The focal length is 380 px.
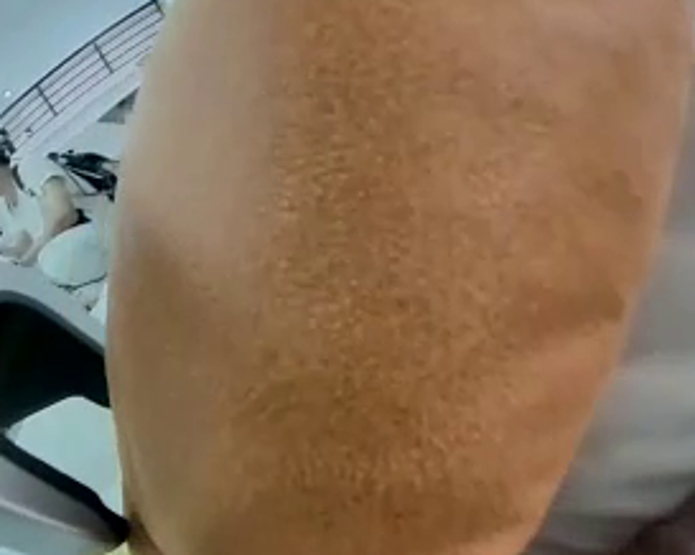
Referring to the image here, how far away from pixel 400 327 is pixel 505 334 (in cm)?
1.4

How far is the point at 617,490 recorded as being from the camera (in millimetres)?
87

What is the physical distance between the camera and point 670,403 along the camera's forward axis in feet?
0.27

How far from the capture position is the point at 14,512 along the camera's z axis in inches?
2.93

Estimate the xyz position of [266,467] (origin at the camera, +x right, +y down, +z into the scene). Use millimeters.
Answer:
(-13, 30, 56)

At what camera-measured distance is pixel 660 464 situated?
82mm

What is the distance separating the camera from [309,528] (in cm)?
5.3

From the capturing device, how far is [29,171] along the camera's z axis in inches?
53.65

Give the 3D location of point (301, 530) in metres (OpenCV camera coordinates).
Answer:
(-0.007, 0.041, 0.053)

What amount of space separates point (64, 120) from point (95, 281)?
3.709 ft

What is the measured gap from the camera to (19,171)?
1.36 meters

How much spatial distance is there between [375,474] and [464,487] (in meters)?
0.01

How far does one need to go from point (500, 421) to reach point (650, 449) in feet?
0.24

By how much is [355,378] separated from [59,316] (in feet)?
0.58

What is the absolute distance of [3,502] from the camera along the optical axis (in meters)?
0.07

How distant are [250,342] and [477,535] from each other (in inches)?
1.91

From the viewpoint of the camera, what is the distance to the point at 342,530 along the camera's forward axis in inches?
2.03

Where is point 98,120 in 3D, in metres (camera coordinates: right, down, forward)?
(-1.290, -0.923, 1.914)
